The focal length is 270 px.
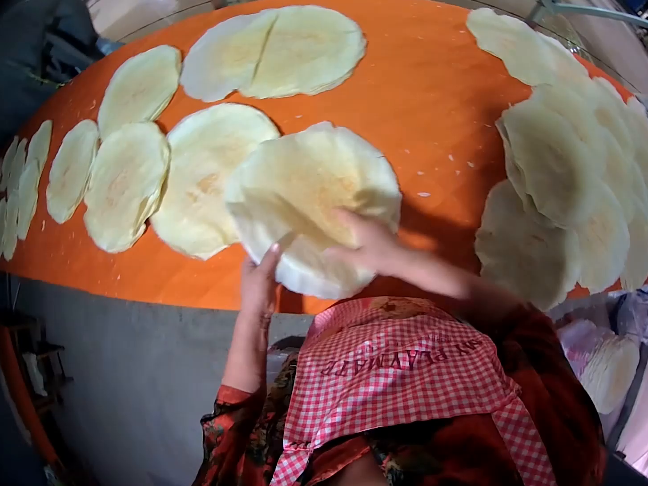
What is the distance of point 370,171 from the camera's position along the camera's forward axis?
22.85 inches

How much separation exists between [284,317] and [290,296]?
0.826m

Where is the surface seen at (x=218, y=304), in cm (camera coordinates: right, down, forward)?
(-24.4, 13.9, 58.3)

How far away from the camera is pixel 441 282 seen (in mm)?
361

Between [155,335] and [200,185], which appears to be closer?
[200,185]

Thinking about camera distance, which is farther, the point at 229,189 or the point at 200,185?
the point at 200,185

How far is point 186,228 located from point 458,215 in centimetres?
63.3

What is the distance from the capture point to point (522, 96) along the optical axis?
1.953 ft

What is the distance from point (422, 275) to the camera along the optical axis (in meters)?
0.369

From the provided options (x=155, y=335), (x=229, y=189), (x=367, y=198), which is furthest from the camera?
(x=155, y=335)

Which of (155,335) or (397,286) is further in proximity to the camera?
(155,335)

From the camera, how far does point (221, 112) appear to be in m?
0.601

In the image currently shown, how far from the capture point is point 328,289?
474mm

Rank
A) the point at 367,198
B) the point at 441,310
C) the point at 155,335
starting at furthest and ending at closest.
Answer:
1. the point at 155,335
2. the point at 367,198
3. the point at 441,310

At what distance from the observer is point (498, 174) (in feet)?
1.918

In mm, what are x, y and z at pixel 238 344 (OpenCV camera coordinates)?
(-138, 159, 398)

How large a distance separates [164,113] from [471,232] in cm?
88.3

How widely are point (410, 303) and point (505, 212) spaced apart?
374 millimetres

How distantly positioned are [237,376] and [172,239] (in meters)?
0.368

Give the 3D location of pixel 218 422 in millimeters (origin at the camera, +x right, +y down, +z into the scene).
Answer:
(-162, 263, 319)

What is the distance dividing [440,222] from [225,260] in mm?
490

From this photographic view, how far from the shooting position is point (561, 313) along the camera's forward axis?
1.342 meters

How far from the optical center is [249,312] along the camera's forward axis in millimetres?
410
